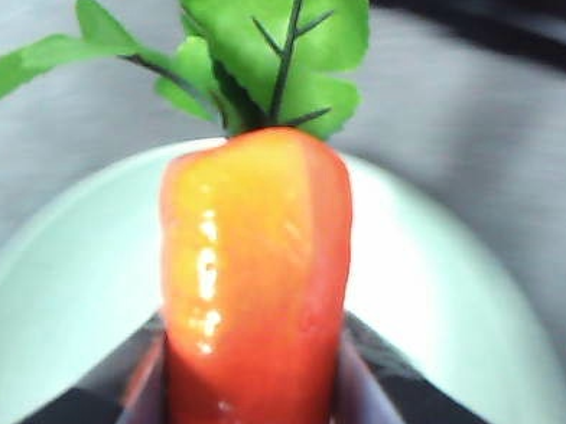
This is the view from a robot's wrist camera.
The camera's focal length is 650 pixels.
Between the point at (x=96, y=172) and the carrot near (x=251, y=292), the greater distance from the camera belongs to the point at (x=96, y=172).
The z-distance from the camera to the green plate near (x=54, y=306) is twenty-five centimetres.
Between the point at (x=306, y=144) and the point at (x=527, y=209), the one closer to the camera is the point at (x=306, y=144).
The depth at the point at (x=48, y=268) is twenty-six centimetres.
